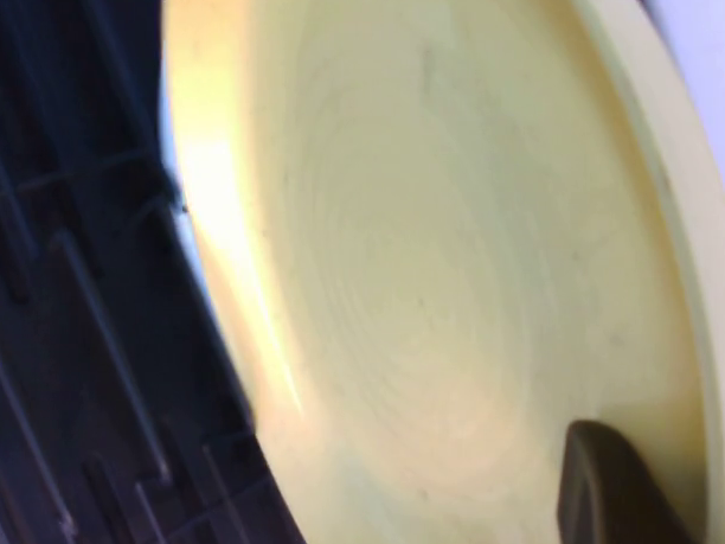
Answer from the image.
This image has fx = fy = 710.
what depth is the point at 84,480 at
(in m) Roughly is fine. 0.32 metres
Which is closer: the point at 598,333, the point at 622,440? the point at 622,440
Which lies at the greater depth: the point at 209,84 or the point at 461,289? the point at 209,84
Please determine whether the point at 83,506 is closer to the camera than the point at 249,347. no
